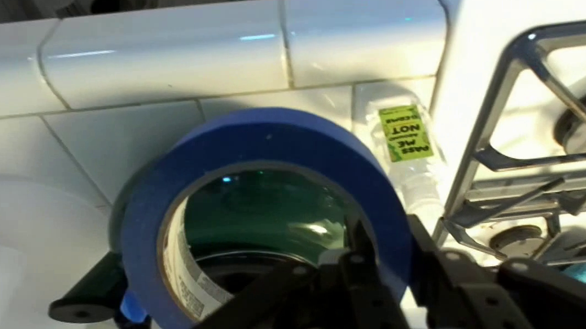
[request] From the camera's point of view, does the blue roll need to move closer or farther to get to the green label?
(A) farther (B) closer
[reply] A
[request] In the photo, does the blue roll lie right or left of the green label?
(A) right (B) left
[reply] B
[request] In the robot's view, is the green label narrower than 2in?
(A) Yes (B) No
[reply] A
